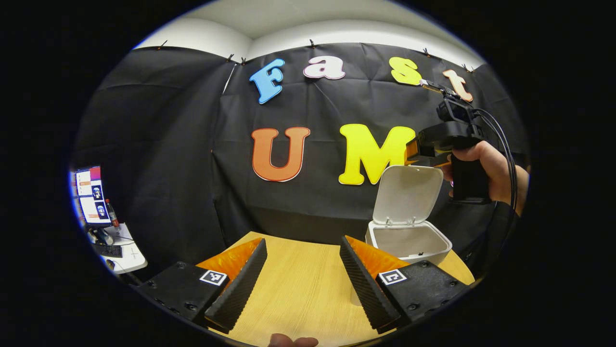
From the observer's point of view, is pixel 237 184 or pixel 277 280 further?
pixel 237 184

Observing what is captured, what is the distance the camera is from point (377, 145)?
0.598 metres

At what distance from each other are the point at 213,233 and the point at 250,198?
33.8 cm

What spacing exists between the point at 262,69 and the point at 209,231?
1.052 meters

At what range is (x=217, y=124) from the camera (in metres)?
0.656

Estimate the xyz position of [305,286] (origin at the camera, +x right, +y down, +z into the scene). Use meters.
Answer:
(-0.006, 0.416, 0.375)

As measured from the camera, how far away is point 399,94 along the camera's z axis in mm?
537

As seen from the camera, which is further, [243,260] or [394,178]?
[394,178]

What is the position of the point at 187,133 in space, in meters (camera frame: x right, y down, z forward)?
(-0.556, -0.216, 0.522)

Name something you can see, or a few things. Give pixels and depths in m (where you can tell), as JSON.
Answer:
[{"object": "wooden tabletop", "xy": [298, 294]}, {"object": "white garbage bin", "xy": [409, 241], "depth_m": 0.351}, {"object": "side desk", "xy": [126, 253]}, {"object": "lit monitor", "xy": [91, 195]}]

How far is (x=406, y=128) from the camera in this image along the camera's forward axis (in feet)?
1.811

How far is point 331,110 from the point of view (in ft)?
2.062

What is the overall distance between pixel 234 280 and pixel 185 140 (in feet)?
2.410

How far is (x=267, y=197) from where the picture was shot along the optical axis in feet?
2.285

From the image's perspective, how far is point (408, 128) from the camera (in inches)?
21.66

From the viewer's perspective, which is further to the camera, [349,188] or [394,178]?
[349,188]

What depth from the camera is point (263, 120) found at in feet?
2.265

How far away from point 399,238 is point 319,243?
410 mm
